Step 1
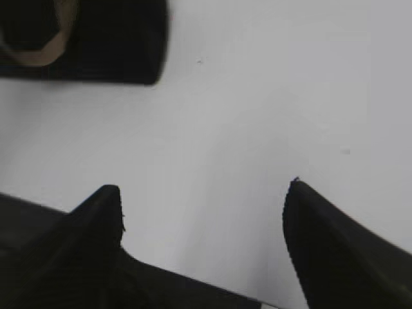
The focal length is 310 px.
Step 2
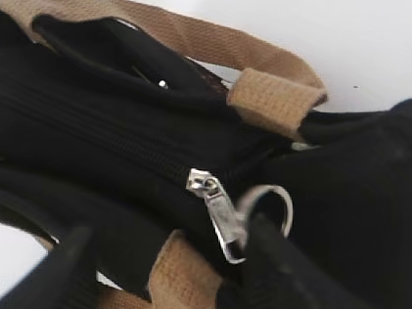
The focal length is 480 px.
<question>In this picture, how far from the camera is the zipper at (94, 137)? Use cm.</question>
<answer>The zipper at (94, 137) appears at a camera distance of 18.0 centimetres.</answer>
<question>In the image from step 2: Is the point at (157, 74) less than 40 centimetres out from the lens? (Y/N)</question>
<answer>Y</answer>
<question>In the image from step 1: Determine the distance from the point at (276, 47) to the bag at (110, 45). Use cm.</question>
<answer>A straight line from the point at (276, 47) to the bag at (110, 45) would be 22.6 centimetres long.</answer>
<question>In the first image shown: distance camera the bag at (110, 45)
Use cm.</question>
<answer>The camera is separated from the bag at (110, 45) by 35.1 centimetres.</answer>
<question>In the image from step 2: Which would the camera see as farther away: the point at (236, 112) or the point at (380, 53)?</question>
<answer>Measured from the camera, the farther of the point at (236, 112) and the point at (380, 53) is the point at (380, 53).</answer>
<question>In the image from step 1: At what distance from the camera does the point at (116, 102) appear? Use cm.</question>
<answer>In camera coordinates, the point at (116, 102) has a depth of 39.8 centimetres.</answer>
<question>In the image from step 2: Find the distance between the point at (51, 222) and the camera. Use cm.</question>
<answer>Along the camera's viewing axis, the point at (51, 222) is 18.3 centimetres out.</answer>
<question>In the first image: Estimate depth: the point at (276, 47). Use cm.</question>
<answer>The estimated depth of the point at (276, 47) from the camera is 44.5 centimetres.</answer>
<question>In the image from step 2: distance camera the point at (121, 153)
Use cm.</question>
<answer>Measured from the camera, the point at (121, 153) is 17.7 centimetres away.</answer>
